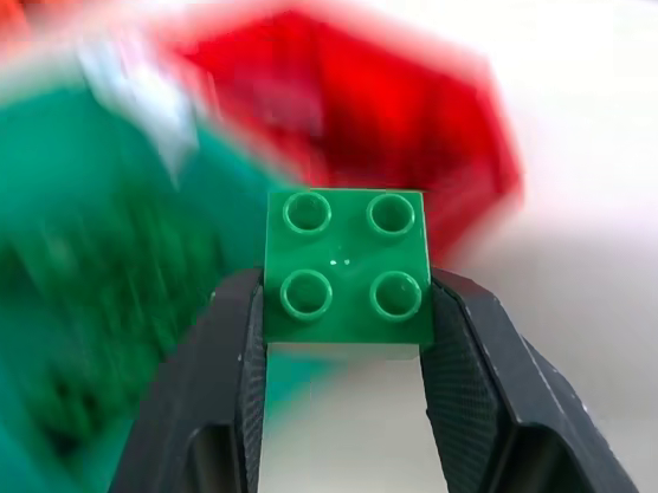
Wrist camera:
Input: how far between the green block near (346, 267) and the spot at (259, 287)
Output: 1.7 cm
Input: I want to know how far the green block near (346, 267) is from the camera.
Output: 9.0 cm
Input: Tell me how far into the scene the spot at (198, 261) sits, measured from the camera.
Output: 22.4 cm
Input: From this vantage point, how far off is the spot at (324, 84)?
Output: 30.3 cm
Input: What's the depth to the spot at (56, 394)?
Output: 17.5 cm
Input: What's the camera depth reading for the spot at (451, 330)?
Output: 7.6 cm
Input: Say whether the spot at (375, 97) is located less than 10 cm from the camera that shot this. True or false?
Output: false
